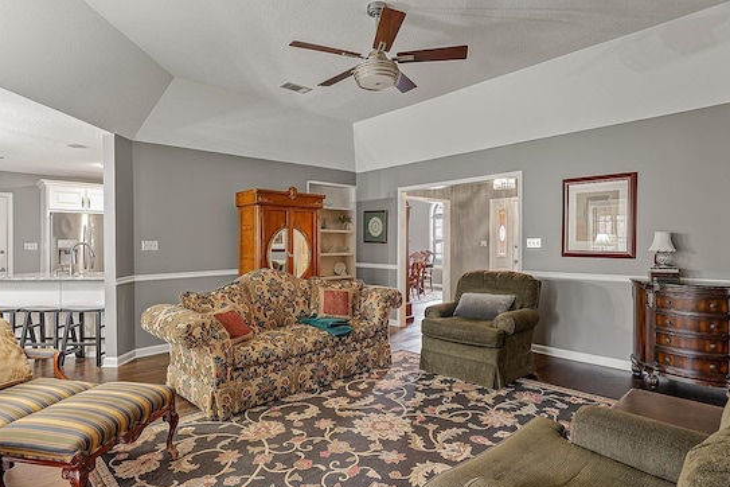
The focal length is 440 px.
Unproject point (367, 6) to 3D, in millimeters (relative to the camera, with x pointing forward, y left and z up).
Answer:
(3114, -18, 1676)

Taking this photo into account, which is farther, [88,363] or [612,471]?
[88,363]

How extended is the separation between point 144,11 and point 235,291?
2.25m

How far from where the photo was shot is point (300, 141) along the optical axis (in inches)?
239

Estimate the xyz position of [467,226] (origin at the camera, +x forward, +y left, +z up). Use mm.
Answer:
(8665, -1991, 330)

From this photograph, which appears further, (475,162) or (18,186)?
(18,186)

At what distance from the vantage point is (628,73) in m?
3.99

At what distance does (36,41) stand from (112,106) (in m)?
1.14

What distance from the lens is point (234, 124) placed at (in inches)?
210

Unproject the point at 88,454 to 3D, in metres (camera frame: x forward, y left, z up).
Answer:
(1.92, 1.22, -0.93)

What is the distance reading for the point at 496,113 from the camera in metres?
5.02

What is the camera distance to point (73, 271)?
6.08m

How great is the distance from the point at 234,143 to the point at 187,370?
313 centimetres

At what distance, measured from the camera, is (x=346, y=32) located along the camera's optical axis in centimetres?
352

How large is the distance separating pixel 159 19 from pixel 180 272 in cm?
297

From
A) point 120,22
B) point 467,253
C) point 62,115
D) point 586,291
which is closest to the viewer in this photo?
point 120,22

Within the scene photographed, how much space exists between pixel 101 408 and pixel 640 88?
483cm

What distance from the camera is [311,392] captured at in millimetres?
3709

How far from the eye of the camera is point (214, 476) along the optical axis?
7.89 ft

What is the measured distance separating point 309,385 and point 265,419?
628mm

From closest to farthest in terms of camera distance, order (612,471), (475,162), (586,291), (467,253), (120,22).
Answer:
(612,471)
(120,22)
(586,291)
(475,162)
(467,253)

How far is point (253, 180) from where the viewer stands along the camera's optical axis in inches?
233

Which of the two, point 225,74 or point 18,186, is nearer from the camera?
point 225,74
